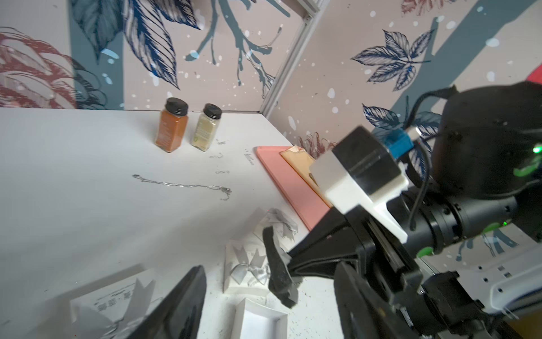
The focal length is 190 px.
- Counting sideways only, which of the orange spice jar at (174, 118) or the silver bow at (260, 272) sits farther from the left side of the frame?
- The silver bow
- Which sits closer to the frame's right border: the orange spice jar at (174, 118) or the silver bow?
- The silver bow
